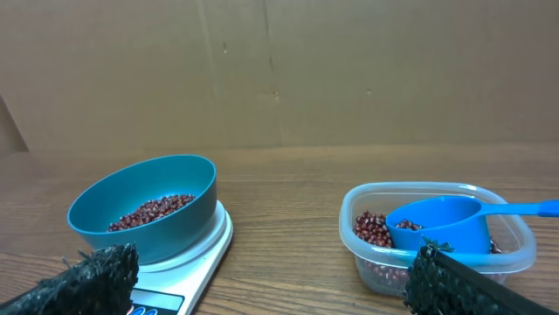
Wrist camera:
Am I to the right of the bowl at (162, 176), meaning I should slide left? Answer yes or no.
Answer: yes
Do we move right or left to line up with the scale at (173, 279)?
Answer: left
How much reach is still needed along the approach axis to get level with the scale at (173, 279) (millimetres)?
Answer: 152
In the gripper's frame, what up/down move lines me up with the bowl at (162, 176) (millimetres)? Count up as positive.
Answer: -128
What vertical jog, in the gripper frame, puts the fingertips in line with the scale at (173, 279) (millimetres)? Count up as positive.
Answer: -180
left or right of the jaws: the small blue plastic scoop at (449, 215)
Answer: right
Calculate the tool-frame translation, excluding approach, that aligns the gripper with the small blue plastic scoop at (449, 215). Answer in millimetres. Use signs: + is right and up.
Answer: [182, -111]
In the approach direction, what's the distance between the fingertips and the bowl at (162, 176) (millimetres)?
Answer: 292
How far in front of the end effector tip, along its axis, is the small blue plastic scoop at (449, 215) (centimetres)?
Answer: 17.6
